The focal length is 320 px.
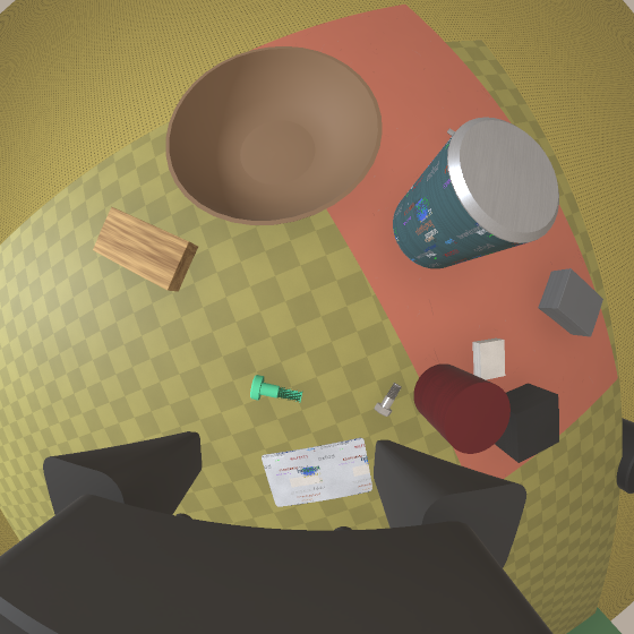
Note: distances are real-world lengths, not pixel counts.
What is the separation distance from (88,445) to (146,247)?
0.208 meters

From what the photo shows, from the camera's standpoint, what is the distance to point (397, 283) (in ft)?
0.801

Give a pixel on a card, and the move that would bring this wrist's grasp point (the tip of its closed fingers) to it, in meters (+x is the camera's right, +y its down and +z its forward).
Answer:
(318, 472), offset (0.014, 0.073, 0.127)

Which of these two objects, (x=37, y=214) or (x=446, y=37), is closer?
(x=37, y=214)

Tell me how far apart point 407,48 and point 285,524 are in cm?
47.3

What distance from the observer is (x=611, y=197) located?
1171 mm

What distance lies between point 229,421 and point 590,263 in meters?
0.377

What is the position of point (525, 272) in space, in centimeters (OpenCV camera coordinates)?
(18.5, -4.0, 24.4)

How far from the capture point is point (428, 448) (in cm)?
24.9

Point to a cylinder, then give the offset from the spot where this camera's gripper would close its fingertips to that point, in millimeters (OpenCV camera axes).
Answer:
[462,408], offset (101, -2, 56)

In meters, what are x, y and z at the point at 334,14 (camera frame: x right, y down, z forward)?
(0.090, -1.557, 1.145)

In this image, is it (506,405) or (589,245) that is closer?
(506,405)

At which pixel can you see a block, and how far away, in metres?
[489,358], 0.233 metres

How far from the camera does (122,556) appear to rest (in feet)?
0.121

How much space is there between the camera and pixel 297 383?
0.811 ft

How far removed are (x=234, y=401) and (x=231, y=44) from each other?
5.601 feet

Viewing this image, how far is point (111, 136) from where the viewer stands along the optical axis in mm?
1168

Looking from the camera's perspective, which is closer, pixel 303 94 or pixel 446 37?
pixel 303 94

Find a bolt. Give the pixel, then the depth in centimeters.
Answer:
(272, 391), 23.3 centimeters

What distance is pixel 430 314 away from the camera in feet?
0.804

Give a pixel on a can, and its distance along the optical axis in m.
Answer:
[478, 197], 0.121 m

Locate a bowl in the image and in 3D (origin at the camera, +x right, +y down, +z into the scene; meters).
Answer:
(273, 136), at (-0.036, -0.149, 0.237)

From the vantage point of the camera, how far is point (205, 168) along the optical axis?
0.730 feet
